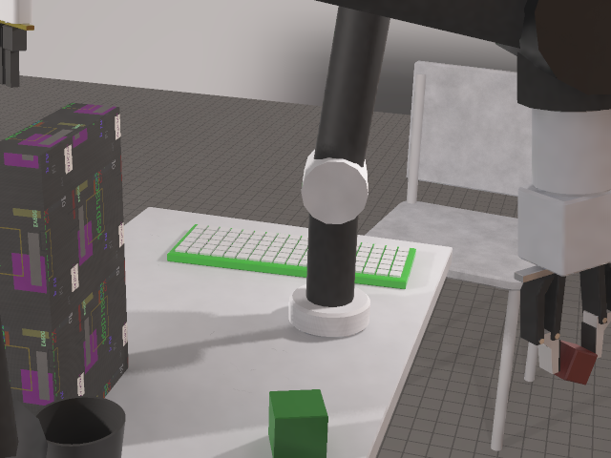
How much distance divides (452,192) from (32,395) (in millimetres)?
3430

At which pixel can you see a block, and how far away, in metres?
[576, 363], 0.766 metres

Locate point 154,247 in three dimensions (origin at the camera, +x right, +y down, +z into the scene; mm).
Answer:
(-234, 29, 1540)

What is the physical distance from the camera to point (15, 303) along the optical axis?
3.157 ft

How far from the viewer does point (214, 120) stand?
5.26 metres

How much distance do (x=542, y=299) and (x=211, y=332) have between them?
625mm

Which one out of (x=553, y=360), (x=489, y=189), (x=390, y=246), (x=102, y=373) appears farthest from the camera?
(x=489, y=189)

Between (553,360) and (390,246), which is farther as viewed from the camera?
(390,246)

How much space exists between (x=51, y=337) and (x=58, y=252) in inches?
3.28

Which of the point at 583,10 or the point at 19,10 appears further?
the point at 19,10

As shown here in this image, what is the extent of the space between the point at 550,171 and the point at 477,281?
1633 millimetres

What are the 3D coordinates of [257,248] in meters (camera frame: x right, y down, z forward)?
(-0.073, 0.030, 1.506)

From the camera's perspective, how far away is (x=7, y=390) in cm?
70.4

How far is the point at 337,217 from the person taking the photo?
1223 millimetres

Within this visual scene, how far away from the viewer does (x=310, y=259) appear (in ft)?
4.18

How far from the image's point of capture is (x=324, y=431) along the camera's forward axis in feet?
3.30

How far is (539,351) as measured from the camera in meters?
0.77

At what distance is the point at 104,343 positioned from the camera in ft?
3.62

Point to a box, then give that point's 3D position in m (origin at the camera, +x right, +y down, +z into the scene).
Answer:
[63,256], at (-0.236, 0.027, 0.972)
